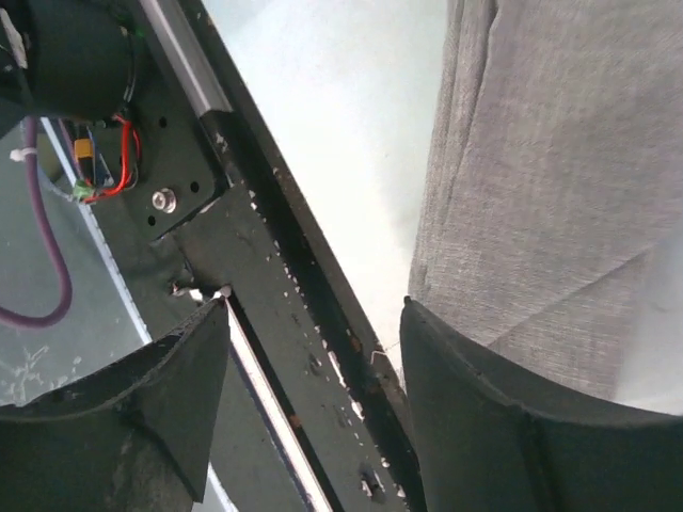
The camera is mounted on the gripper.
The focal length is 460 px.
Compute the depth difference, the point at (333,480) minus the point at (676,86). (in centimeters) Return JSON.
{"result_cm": 9.3}

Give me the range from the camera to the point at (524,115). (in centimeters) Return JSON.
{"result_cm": 18.3}

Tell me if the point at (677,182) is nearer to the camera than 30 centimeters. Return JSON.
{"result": true}

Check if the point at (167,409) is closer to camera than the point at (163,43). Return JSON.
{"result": true}

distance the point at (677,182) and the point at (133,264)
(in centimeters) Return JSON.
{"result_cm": 27.9}

